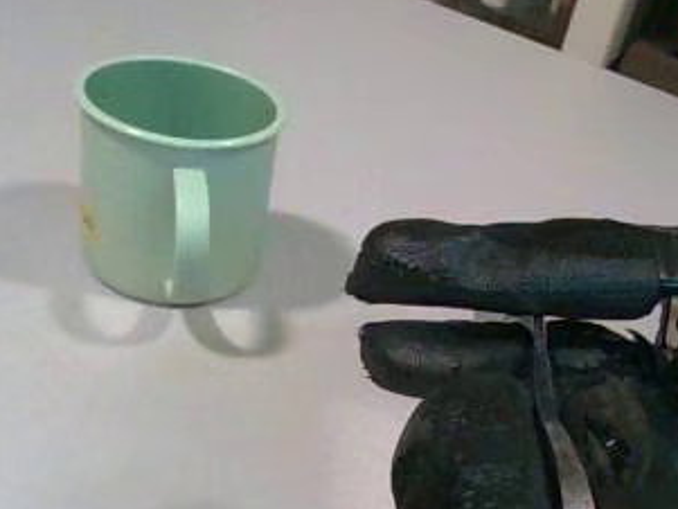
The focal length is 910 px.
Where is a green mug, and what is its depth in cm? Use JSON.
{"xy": [149, 248], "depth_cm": 37.0}
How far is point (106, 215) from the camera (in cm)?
37.3
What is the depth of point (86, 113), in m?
0.350
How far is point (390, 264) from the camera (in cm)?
15.5
